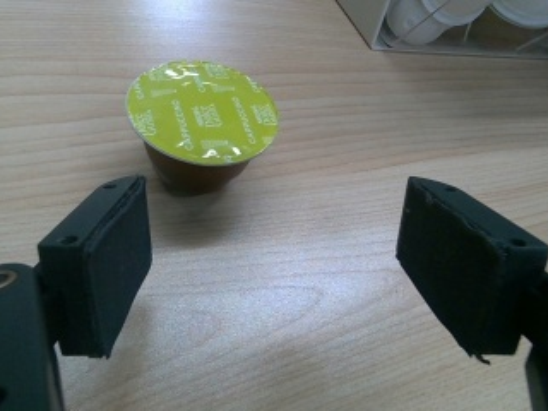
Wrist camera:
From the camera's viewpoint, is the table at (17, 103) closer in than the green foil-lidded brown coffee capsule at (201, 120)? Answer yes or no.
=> no
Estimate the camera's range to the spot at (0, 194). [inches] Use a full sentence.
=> From where the picture was taken, the spot at (0, 194) is about 5.0 in away.
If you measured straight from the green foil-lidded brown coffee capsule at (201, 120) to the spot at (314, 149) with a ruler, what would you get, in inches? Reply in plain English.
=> Straight-line distance, the green foil-lidded brown coffee capsule at (201, 120) to the spot at (314, 149): 2.9 in.
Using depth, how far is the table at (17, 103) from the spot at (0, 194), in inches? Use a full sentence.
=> The actual distance between the table at (17, 103) and the spot at (0, 194) is close to 1.9 in.
